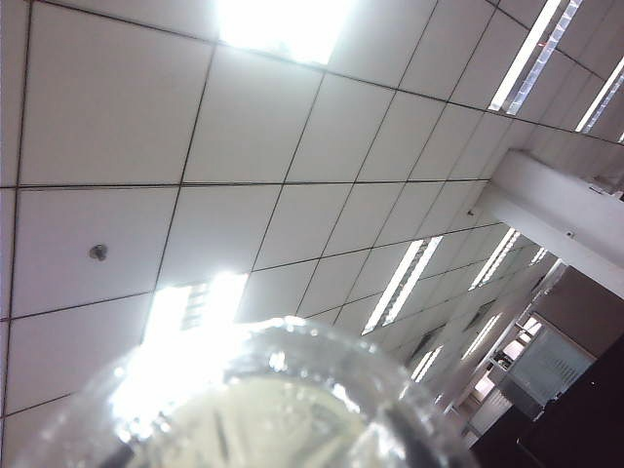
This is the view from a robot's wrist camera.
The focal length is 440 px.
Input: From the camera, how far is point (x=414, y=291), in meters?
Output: 4.02 m
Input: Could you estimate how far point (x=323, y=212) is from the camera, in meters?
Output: 2.48 m
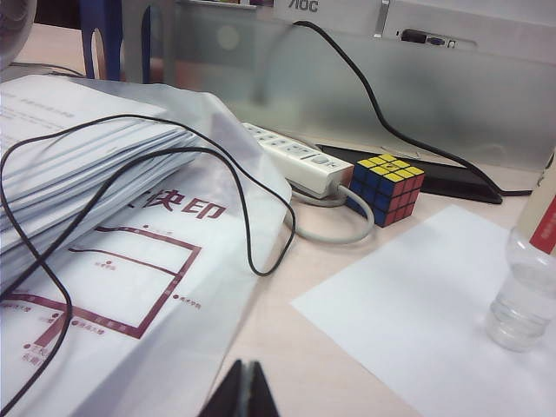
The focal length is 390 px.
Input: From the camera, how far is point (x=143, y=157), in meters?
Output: 0.35 m
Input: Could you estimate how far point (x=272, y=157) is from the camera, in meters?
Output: 0.49 m
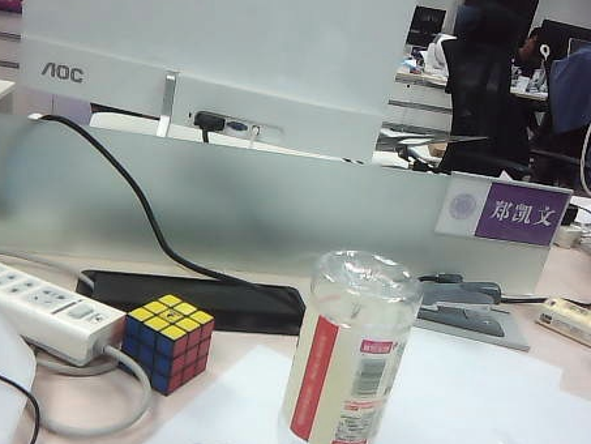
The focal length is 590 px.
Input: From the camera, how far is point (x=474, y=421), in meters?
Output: 0.58 m
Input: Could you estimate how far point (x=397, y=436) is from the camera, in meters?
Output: 0.53 m
